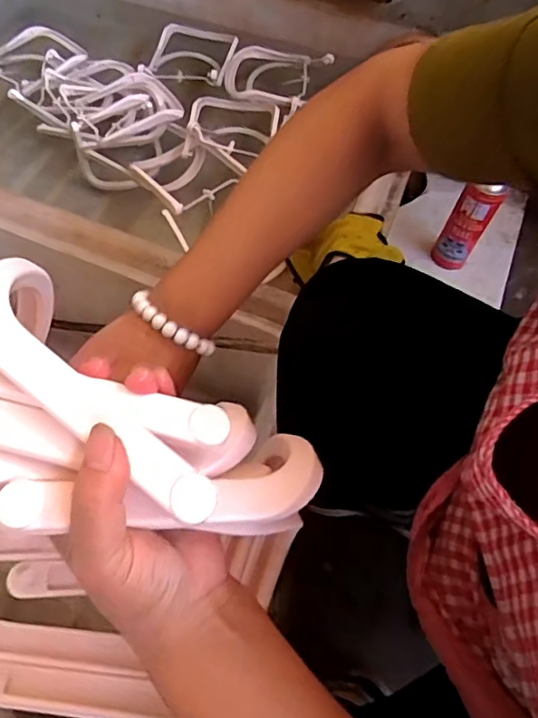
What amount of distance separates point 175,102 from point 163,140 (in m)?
0.091

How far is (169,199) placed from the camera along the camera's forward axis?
0.863 m

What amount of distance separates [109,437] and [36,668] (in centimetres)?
21.0

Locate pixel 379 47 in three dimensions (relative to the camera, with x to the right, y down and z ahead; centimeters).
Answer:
(25.5, -74.7, 121.5)

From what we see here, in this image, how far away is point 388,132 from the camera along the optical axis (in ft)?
1.187

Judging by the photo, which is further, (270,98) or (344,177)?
(270,98)

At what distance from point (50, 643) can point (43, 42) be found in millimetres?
1210

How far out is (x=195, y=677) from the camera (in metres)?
0.263

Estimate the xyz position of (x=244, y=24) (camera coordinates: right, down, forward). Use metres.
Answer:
(-0.064, -0.812, 1.198)

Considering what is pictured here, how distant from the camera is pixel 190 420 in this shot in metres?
0.277

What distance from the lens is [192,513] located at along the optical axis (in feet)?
0.817

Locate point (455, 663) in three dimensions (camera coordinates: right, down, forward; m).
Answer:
(0.118, 0.194, 0.399)

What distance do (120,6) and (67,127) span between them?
0.522 metres

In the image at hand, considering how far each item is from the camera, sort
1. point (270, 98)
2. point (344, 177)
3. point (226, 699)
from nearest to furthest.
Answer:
point (226, 699), point (344, 177), point (270, 98)

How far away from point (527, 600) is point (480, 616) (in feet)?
0.369

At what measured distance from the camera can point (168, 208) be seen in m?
0.867

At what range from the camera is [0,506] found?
245mm

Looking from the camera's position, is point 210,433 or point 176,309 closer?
point 210,433

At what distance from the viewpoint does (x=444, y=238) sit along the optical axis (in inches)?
41.03

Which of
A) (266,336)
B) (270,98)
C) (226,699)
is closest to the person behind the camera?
(226,699)

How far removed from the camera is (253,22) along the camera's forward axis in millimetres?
1191

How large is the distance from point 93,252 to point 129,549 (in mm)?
551

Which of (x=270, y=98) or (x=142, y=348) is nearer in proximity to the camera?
(x=142, y=348)
